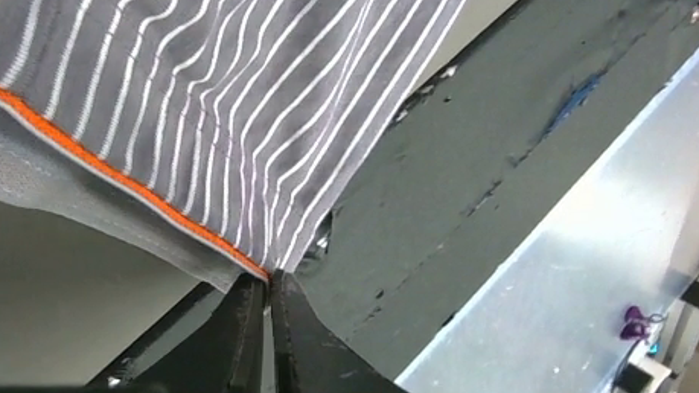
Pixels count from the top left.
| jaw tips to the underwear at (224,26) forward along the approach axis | 0.9 in |
